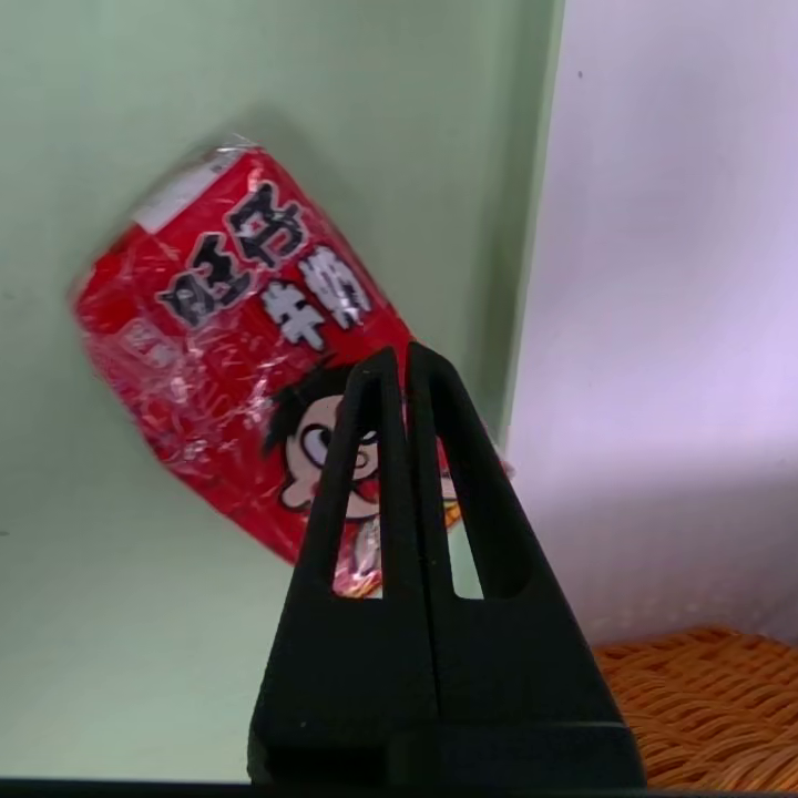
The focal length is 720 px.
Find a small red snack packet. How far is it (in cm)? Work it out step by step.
Location: (232, 308)
Edges: (152, 448), (351, 249)
Size in the image = sqrt((351 - 152)^2 + (448 - 249)^2) = 281 px
Actual size: about 5.6 cm
Depth = focal length * actual size / size in the image = 720 * 5.6 / 281 = 14.3 cm
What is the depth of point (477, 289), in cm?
18.1
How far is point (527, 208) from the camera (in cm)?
17.2
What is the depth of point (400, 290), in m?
0.174
